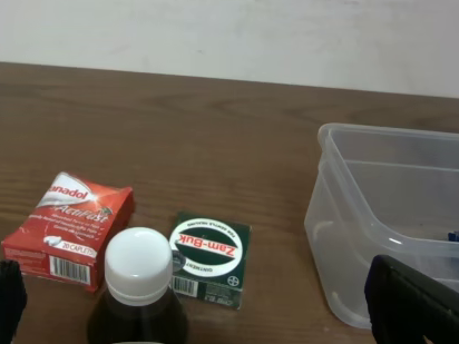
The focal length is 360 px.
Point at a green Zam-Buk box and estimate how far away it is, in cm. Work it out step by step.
Pixel: (207, 241)
Edges: (199, 298), (217, 221)
Span in pixels = sqrt((217 - 199)^2 + (298 - 221)^2) = 79 px
Physical span ≈ 6.1 cm
Distance = focal length * physical span / span in pixels = 360 * 6.1 / 79 = 27.8 cm
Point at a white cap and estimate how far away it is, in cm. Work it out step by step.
Pixel: (137, 255)
Edges: (138, 227), (138, 305)
Span in pixels = 305 - 227 = 78 px
Physical span ≈ 3.4 cm
Distance = focal length * physical span / span in pixels = 360 * 3.4 / 78 = 15.7 cm
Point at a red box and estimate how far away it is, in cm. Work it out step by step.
Pixel: (56, 246)
Edges: (44, 276), (88, 181)
Span in pixels = sqrt((88 - 44)^2 + (276 - 181)^2) = 105 px
Physical span ≈ 8.1 cm
Distance = focal length * physical span / span in pixels = 360 * 8.1 / 105 = 27.8 cm
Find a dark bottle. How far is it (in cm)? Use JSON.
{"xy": [137, 318], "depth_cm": 16.4}
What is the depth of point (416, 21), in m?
0.554
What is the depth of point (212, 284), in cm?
25.3
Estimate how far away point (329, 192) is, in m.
0.274
